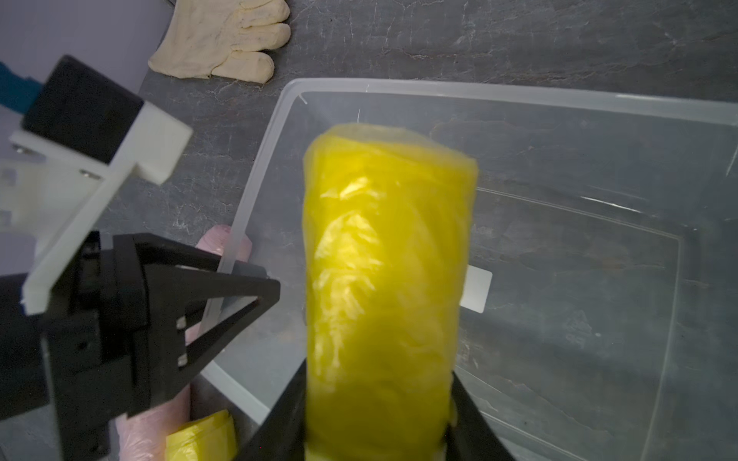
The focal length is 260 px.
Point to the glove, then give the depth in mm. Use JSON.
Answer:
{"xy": [227, 35], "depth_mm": 354}

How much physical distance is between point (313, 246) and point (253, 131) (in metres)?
0.298

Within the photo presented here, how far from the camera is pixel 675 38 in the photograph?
7.40 inches

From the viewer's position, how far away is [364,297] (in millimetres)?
60

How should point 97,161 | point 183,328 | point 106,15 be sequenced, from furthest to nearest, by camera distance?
point 106,15 → point 183,328 → point 97,161

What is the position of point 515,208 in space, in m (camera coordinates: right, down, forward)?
(0.114, -0.013, 0.202)

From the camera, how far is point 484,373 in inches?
7.43

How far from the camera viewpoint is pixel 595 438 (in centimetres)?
16.3

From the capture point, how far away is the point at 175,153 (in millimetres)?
101

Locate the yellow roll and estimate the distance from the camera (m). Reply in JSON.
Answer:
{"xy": [387, 260], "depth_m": 0.060}

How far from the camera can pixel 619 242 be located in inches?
6.96

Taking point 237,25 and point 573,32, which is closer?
point 573,32

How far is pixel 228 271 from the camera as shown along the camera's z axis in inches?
6.63

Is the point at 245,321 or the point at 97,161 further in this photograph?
the point at 245,321

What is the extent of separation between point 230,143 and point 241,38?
0.440ft

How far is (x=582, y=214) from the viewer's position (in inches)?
7.35

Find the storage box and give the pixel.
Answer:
[519,98]

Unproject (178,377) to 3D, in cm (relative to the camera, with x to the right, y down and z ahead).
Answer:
(-9.3, 6.9, 12.6)

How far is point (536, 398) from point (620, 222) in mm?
127
